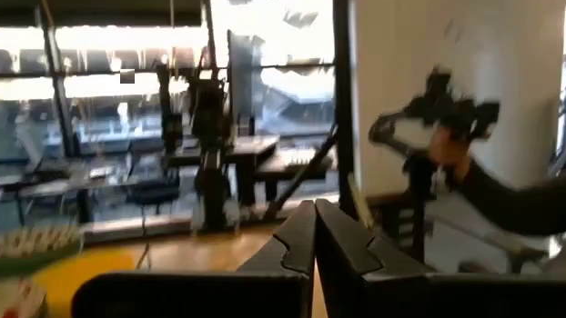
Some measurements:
Looking at point (x=253, y=247) and point (x=121, y=140), the one further back is point (x=121, y=140).
From the viewpoint of this photo, point (x=315, y=41) is 3.3 m away.
From point (x=121, y=140) to point (x=253, y=247) it is 2.8 m.
Relative to the camera, point (x=5, y=92) is deeper than point (x=289, y=258) by 2.7 m.
